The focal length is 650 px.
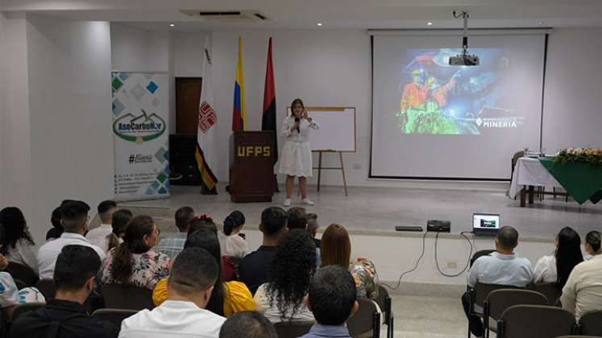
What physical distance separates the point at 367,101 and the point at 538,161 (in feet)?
10.9

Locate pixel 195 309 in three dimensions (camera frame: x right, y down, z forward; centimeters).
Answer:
(-38, 51, 235)

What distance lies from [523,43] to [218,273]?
936cm

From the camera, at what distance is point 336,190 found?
436 inches

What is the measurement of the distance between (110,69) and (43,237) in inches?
98.5

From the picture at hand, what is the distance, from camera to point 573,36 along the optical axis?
35.1ft

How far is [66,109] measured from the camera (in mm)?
8031

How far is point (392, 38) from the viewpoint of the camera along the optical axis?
11.1 m

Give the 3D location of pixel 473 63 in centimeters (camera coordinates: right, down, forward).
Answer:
(212, -129, 794)

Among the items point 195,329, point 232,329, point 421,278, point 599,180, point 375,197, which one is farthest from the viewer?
point 375,197

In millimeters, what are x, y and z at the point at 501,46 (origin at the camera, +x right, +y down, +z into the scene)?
(3387, -2074, 10898)

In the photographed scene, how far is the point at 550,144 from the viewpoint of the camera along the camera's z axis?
35.8 feet

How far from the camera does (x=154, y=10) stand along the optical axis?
7.33m

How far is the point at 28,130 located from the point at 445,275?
4.99 meters

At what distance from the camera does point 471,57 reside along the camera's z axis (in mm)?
7914

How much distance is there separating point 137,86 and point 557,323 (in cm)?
701

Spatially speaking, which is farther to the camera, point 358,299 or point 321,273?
point 358,299

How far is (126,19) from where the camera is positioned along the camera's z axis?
807 cm

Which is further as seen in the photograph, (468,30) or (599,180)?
(468,30)

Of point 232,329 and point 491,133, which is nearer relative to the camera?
point 232,329

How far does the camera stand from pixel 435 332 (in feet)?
18.4

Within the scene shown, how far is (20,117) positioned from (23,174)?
655 millimetres

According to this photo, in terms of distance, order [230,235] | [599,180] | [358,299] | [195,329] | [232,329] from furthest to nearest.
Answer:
[599,180] > [230,235] > [358,299] > [195,329] > [232,329]
